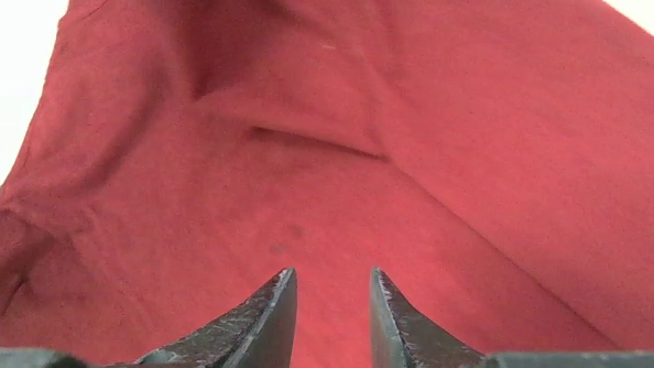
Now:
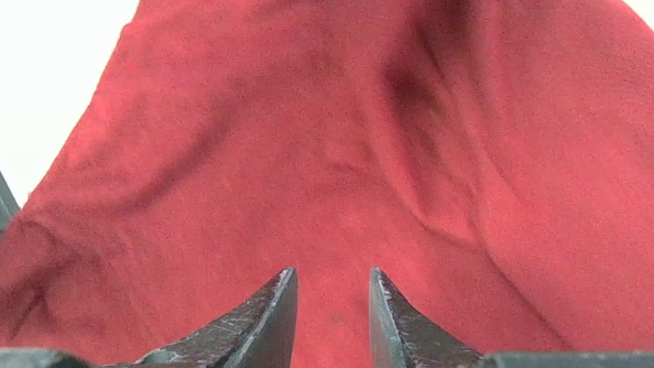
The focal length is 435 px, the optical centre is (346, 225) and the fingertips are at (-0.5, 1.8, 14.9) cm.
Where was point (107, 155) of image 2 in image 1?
[63, 141]
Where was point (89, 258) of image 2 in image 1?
[62, 237]
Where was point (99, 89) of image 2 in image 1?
[48, 81]
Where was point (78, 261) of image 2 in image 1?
[52, 242]
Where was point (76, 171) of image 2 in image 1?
[38, 159]
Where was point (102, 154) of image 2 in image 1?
[59, 140]
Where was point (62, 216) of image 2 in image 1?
[32, 201]
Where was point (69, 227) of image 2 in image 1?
[40, 211]
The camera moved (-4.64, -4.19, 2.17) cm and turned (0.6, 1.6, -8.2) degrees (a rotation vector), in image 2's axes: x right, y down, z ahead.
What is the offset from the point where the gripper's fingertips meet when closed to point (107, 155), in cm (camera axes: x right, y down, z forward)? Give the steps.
In image 1: (63, 141)
Lens distortion: small
Without the rotation = (63, 141) rotated by (-0.6, -1.6, 8.2) degrees = (61, 103)
Shift in y = 103 - 155 = -52 px
Pixels from centre = 103 - 225 = -122 px
Depth = (focal length × move down - pixels from centre × move ahead) / shift = (435 × (-4.19) - (-122) × 2.17) / (-52) = (-1822.65 - (-264.74)) / (-52) = -1557.91 / (-52) = 30.0 cm
Right of the camera ≈ -16.7 cm
Down from the camera ≈ -4.9 cm
Offset = (right, down, depth) - fingertips = (-16.7, -4.9, 30.0) - (-0.5, 1.8, 14.9) = (-16.2, -6.7, 15.1) cm
Would closing now pinch that exact spot? no
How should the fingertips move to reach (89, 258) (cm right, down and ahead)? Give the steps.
In image 1: (62, 237)
Lens distortion: small
Without the rotation = (62, 237) rotated by (-0.6, -1.6, 8.2) degrees = (45, 200)
Shift in y = 200 - 258 = -58 px
Pixels from centre = 200 - 225 = -25 px
Depth = (focal length × move down - pixels from centre × move ahead) / shift = (435 × (-4.19) - (-25) × 2.17) / (-58) = (-1822.65 - (-54.25)) / (-58) = -1768.4 / (-58) = 30.5 cm
Right of the camera ≈ -18.3 cm
Down from the camera ≈ 2.3 cm
Offset = (right, down, depth) - fingertips = (-18.3, 2.3, 30.5) - (-0.5, 1.8, 14.9) = (-17.8, 0.5, 15.6) cm
Would closing now pinch that exact spot? no
